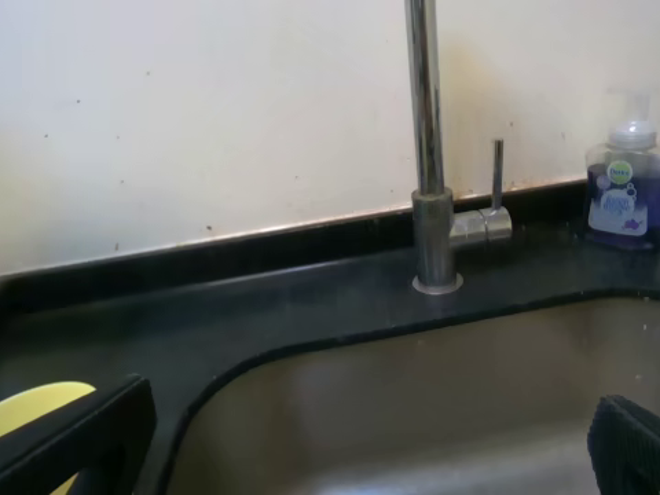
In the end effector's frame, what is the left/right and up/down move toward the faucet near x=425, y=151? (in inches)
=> The gripper should go 1.6 in right and 1.4 in down.
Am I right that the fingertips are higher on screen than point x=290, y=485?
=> Yes.
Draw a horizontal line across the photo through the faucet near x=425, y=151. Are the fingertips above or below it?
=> The fingertips appear below the faucet near x=425, y=151 in the photo.
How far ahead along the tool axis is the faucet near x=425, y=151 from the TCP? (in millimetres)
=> The faucet near x=425, y=151 is 318 mm ahead.
